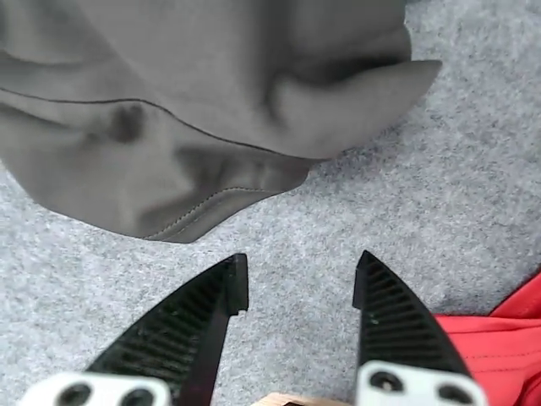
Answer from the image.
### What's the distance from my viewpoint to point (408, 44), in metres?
0.12

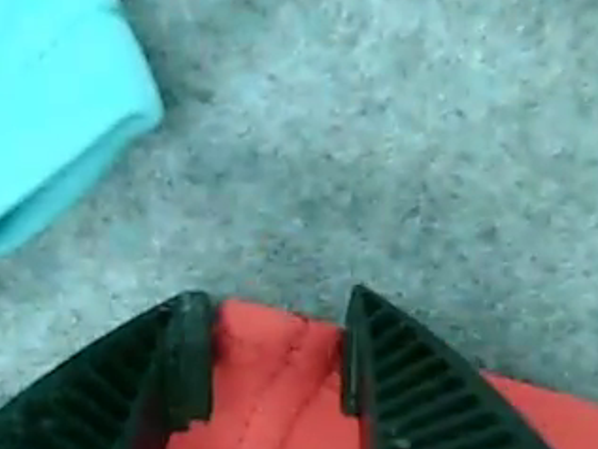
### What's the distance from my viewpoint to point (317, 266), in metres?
0.13

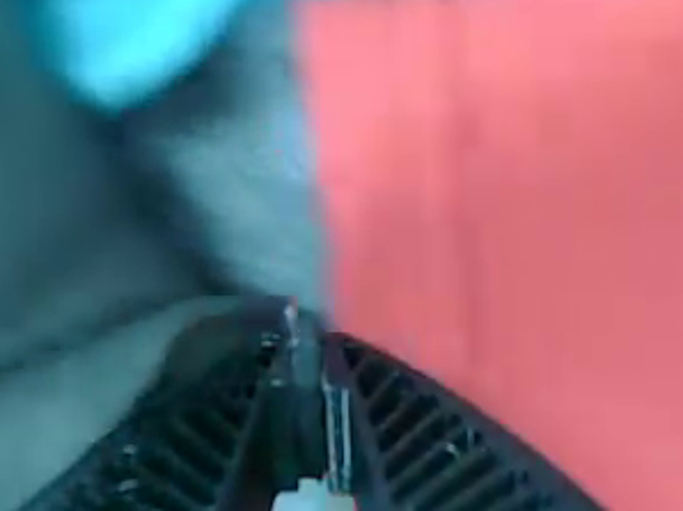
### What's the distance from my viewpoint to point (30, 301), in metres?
0.12

